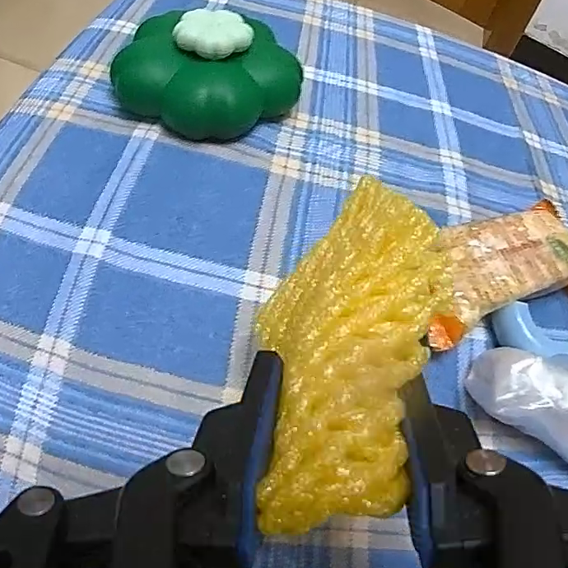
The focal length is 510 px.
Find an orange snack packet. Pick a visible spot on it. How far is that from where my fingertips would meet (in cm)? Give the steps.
Where the fingertips would meet: pixel (342, 369), depth ~ 13.1 cm
Orange snack packet: pixel (506, 259), depth ~ 20.1 cm
Ahead = object depth - fingertip depth = 20.1 - 13.1 = 7.0 cm
Right of the fingertips ~ 6.8 cm
Down from the fingertips ~ -2.5 cm
Distance = sqrt(ahead**2 + right**2 + down**2) = sqrt(7.0**2 + 6.8**2 + (-2.5)**2) = 10.1 cm
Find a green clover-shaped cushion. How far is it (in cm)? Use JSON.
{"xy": [159, 81], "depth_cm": 20.7}
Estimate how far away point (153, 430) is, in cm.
14.0
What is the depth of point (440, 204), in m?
0.240
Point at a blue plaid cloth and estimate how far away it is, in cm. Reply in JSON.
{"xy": [72, 308], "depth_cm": 15.5}
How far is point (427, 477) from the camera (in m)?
0.073
